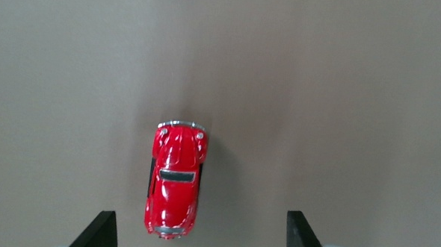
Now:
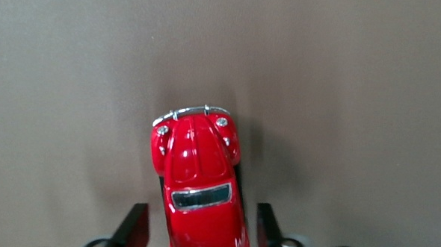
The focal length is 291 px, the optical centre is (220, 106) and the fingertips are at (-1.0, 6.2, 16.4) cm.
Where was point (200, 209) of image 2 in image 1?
[173, 183]
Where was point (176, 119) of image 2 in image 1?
[172, 126]
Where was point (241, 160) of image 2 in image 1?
[205, 161]
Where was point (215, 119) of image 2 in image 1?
[196, 133]
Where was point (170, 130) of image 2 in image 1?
[168, 133]
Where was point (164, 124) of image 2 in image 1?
[165, 127]
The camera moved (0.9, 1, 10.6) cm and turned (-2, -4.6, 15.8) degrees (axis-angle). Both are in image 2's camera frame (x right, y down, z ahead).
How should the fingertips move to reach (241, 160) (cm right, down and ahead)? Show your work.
In image 1: (205, 161)
Lens distortion: small, but the point shifts too little to triangulate reliably
Depth ≈ 17.3 cm
Right of the camera = (x − centre x) × depth / focal length = (241 − 220) × 17.3 / 291 = 1.2 cm
Down from the camera = (y − centre y) × depth / focal length = (160 − 106) × 17.3 / 291 = 3.2 cm
Offset = (right, down, depth) − fingertips = (1.2, 3.2, 17.3) − (-1.0, 6.2, 16.4) = (2.2, -3.0, 0.9) cm
Between the fingers? no
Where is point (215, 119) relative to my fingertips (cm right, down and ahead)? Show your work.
In image 1: (196, 133)
Lens distortion: small, but the point shifts too little to triangulate reliably
Depth ≈ 14.8 cm
Right of the camera = (x − centre x) × depth / focal length = (215 − 220) × 14.8 / 291 = -0.3 cm
Down from the camera = (y − centre y) × depth / focal length = (119 − 106) × 14.8 / 291 = 0.7 cm
Offset = (right, down, depth) − fingertips = (-0.3, 0.7, 14.8) − (-1.0, 6.2, 16.4) = (0.7, -5.5, -1.6) cm
Between the fingers? no
